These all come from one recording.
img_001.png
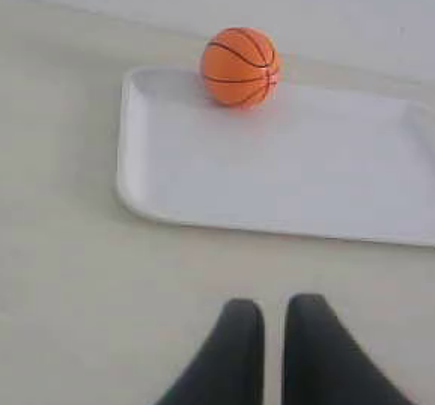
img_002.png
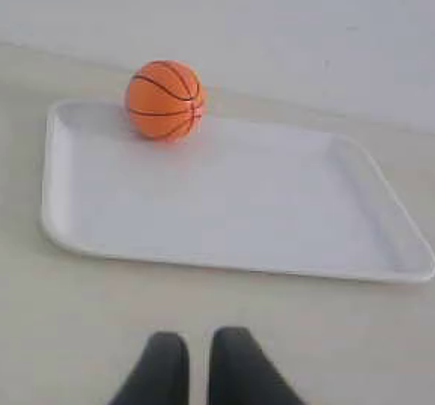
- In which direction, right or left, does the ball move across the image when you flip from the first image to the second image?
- left
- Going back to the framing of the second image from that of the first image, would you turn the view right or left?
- right
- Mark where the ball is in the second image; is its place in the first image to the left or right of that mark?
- right
